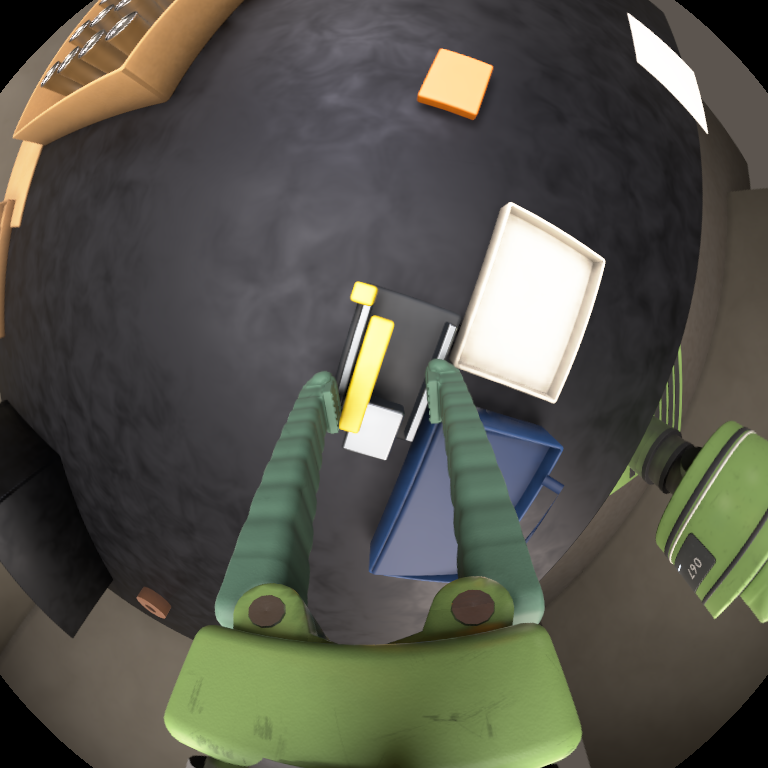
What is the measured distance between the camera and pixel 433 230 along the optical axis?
0.23 metres

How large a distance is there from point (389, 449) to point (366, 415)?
37mm

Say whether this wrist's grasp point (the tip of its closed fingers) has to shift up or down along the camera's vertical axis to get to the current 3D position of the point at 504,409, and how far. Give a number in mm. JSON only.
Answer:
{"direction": "down", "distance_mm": 21}

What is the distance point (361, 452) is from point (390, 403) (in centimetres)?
5.0

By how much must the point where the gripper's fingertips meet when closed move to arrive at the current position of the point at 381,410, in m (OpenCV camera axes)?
(-0.001, 0.016, 0.000)

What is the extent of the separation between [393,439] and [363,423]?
0.03 m

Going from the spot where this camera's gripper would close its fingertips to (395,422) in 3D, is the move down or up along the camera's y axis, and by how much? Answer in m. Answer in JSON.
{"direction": "down", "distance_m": 0.026}

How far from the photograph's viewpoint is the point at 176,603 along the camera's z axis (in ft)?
1.50

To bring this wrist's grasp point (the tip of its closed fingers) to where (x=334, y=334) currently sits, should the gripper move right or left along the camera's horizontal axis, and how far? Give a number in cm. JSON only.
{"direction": "left", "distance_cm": 4.4}

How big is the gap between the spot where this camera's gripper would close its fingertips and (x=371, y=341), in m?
0.04

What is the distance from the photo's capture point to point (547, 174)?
20.8cm

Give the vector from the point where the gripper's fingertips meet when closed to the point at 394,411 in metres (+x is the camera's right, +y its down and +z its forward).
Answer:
(0.010, 0.017, 0.001)

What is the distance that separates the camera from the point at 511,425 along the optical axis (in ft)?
0.84

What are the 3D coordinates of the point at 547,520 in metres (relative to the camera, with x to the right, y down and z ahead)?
(0.232, 0.194, 0.335)

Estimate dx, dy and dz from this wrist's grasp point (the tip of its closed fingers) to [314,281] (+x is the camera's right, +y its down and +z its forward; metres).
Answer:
(-0.061, -0.099, 0.013)

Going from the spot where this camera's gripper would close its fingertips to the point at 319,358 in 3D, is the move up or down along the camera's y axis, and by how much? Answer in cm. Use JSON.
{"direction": "up", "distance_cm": 3.0}

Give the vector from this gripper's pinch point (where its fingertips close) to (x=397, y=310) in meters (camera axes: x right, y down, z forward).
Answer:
(0.013, -0.068, 0.006)

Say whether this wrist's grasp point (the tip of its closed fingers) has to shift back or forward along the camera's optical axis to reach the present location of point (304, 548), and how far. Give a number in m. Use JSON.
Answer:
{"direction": "back", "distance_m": 0.142}

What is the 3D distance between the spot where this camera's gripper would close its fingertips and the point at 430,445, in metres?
0.06

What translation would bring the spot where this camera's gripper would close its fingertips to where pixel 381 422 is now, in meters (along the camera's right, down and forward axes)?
(-0.001, 0.026, 0.004)
